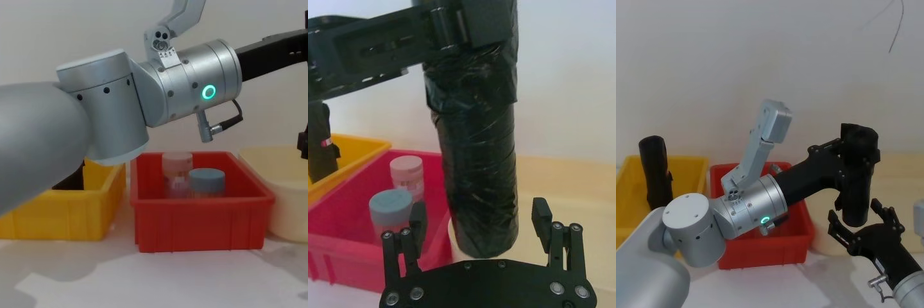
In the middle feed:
Q1. Checking: how far is the blue-lidded jar located at (391, 204) from my camera right now?
A1. 290 mm

Q2. For this image, determine the depth of the pink jar located at (406, 172).
A2. 374 mm

Q3. Compared with the spot at pixel (348, 254), is the spot at pixel (506, 92) farther from the camera? Write 1 for yes and 0 for no.
A3. 0

Q4. From where this photo was taken, how far away is the spot at pixel (388, 71)?
A4. 108 mm

Q5. Would you say the spot at pixel (607, 262) is behind the spot at pixel (578, 266), depth-wise, from the camera's view? Write 1 for yes and 0 for no.
A5. 1

Q6. How much more distant from the viewpoint is the spot at pixel (405, 77) than the spot at pixel (416, 297)?
A6. 421 mm

Q7. Between the pink jar located at (406, 172) and the blue-lidded jar located at (391, 204), what's the distance?
A7. 90 mm

